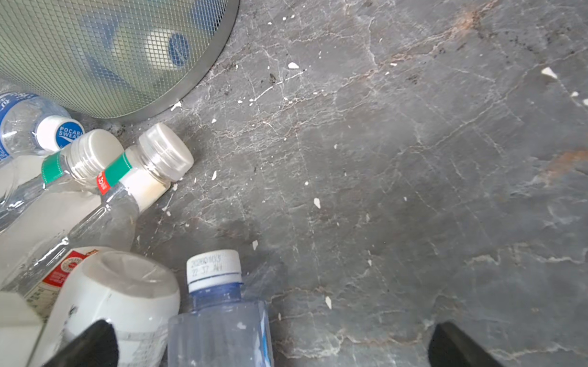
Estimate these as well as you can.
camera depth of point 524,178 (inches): 7
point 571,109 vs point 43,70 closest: point 571,109
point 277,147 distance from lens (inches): 9
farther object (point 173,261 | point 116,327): point 173,261
